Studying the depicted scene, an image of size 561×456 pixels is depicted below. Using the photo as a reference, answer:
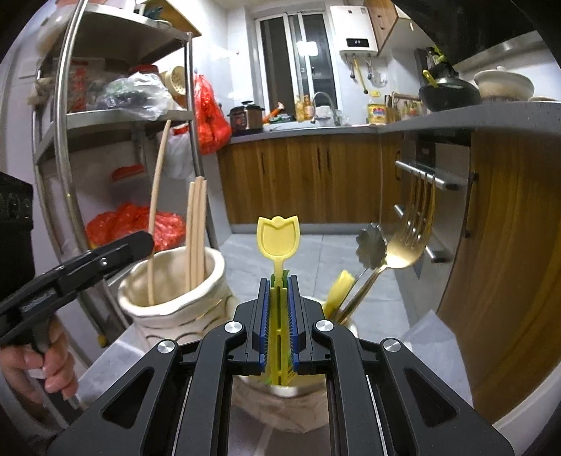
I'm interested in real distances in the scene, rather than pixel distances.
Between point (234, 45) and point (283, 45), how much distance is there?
508 mm

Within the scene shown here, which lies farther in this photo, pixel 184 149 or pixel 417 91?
pixel 417 91

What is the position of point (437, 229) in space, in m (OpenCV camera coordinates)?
(0.484, 0.003, 0.548)

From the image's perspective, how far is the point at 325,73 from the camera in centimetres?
172.8

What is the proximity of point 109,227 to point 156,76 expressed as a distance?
19.84 inches

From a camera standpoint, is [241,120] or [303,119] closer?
[241,120]

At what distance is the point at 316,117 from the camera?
67.45 inches

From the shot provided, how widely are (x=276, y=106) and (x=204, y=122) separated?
3.298ft

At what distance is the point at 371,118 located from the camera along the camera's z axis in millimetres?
1492

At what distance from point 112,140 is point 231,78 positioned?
4.863 ft

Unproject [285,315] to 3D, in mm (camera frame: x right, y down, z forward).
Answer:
(2, 45, 108)

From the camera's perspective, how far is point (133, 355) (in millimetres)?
196

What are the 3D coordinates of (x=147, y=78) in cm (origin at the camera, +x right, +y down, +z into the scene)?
(-39.3, -44.6, 44.5)

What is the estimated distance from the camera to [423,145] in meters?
0.608

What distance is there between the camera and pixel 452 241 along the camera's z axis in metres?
0.452

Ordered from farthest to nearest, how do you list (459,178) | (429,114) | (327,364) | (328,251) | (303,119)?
(303,119) > (328,251) > (429,114) > (459,178) > (327,364)

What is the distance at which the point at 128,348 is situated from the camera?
20.6 centimetres

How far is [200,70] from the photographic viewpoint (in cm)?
127.2

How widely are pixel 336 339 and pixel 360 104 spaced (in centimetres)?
208.4

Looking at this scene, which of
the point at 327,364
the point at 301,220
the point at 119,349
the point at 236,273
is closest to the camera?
the point at 327,364

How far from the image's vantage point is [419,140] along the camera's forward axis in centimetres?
64.6

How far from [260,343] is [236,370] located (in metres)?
0.015

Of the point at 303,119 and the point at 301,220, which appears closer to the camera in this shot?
the point at 301,220
